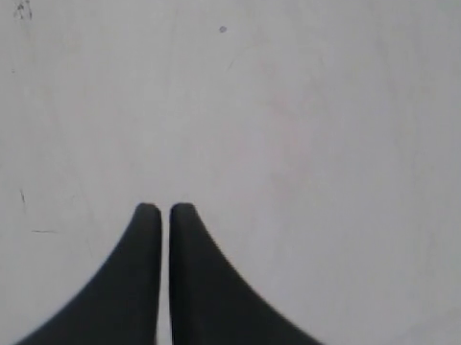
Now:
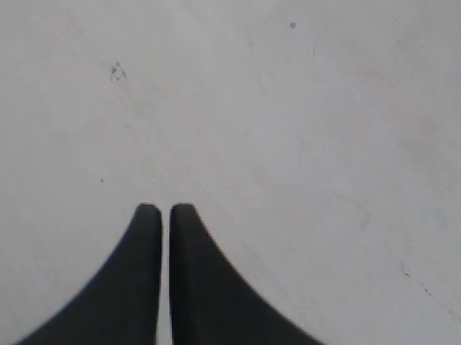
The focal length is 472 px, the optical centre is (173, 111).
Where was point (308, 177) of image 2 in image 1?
[176, 181]
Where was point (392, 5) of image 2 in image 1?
[325, 44]
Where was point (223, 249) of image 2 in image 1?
[68, 220]
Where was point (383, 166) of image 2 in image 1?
[248, 193]
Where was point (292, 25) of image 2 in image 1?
[222, 29]
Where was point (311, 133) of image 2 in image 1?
[196, 141]
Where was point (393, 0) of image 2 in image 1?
[328, 40]
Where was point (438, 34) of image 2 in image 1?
[354, 89]
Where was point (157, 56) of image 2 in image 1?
[72, 8]
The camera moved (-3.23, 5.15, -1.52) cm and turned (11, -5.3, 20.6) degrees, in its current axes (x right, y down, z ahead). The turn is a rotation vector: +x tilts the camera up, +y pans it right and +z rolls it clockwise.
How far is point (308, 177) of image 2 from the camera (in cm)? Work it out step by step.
Match in image 1: (176, 181)
Lens distortion: small
Without the rotation = (176, 181) rotated by (-11, 5.3, -20.6) degrees = (263, 262)
Shift in y = 262 − 177 = 85 px
Pixels from centre = 262 − 111 = 151 px
Depth = (focal length × move down − pixels from centre × move ahead) / shift = (472 × 5.15 − 151 × (-1.52)) / 85 = (2430.8 − (-229.52)) / 85 = 2660.32 / 85 = 31.3 cm
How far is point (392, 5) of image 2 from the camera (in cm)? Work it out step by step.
Match in image 1: (325, 44)
Lens distortion: small
Without the rotation = (325, 44) rotated by (-11, 5.3, -20.6) degrees = (352, 75)
Shift in y = 75 − 5 = 70 px
Pixels from centre = 75 − 111 = -36 px
Depth = (focal length × move down − pixels from centre × move ahead) / shift = (472 × 5.15 − (-36) × (-1.52)) / 70 = (2430.8 − 54.72) / 70 = 2376.08 / 70 = 33.9 cm
